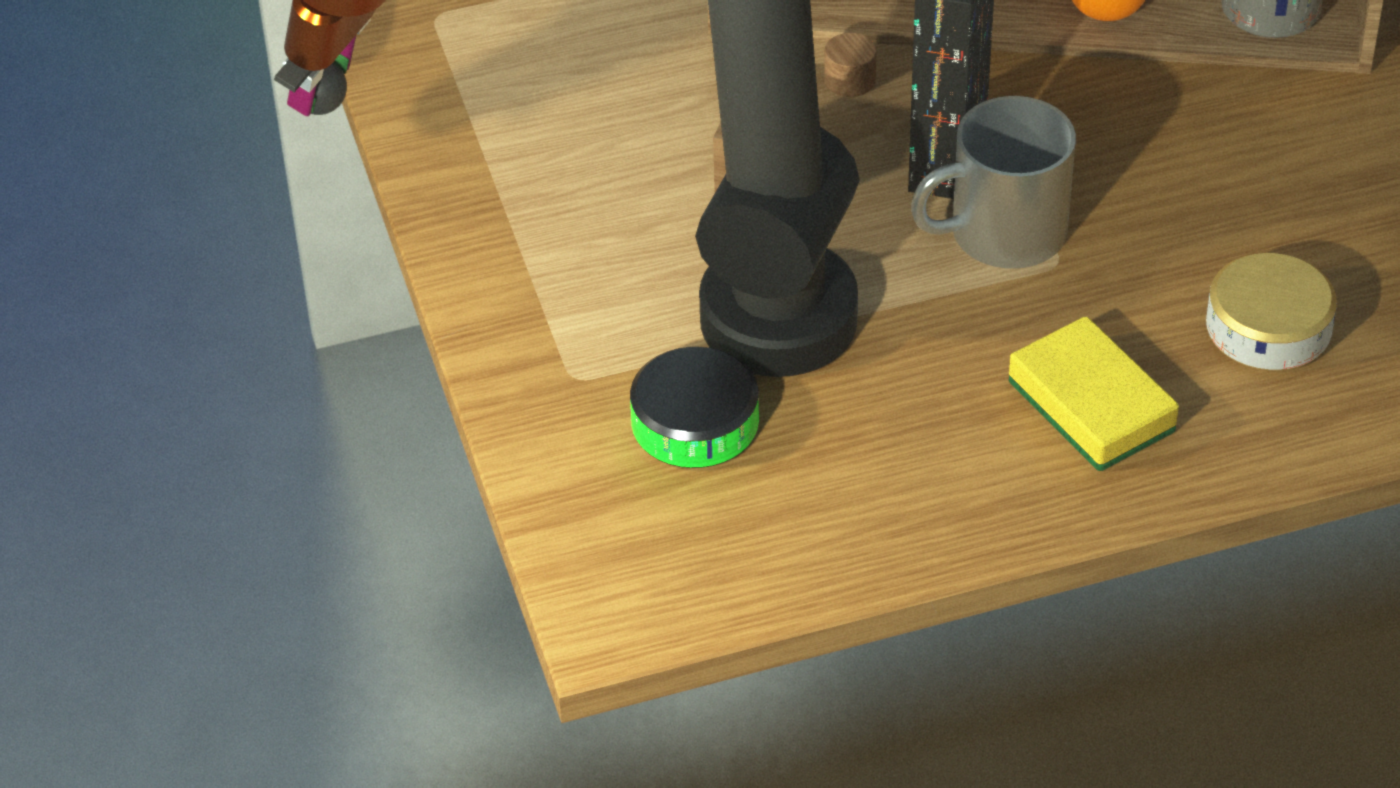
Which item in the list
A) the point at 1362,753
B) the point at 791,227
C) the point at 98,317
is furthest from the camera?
the point at 98,317

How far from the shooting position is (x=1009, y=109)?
88.11 inches

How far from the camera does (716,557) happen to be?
207.1 cm

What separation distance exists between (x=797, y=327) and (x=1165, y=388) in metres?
0.251

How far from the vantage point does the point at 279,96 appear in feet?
9.323

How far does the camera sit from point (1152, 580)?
286.2 cm

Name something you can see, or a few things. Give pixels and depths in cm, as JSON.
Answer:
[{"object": "mug", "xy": [1007, 183], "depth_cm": 218.4}, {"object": "cylinder", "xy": [850, 64], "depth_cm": 234.6}]

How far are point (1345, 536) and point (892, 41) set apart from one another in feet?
2.504

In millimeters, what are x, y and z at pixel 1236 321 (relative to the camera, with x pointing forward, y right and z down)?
(2155, 359, -49)

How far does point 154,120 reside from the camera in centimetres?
330.4

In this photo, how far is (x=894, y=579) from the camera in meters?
2.056

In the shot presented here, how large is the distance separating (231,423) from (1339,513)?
1246 mm

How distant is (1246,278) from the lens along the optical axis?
2.182 m

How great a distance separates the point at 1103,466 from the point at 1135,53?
1.347ft

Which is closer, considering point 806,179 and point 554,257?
point 806,179

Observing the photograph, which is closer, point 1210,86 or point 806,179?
point 806,179

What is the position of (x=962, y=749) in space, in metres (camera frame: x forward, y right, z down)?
(2.741, 0.224, 0.303)

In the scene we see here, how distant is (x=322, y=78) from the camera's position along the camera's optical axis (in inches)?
86.70
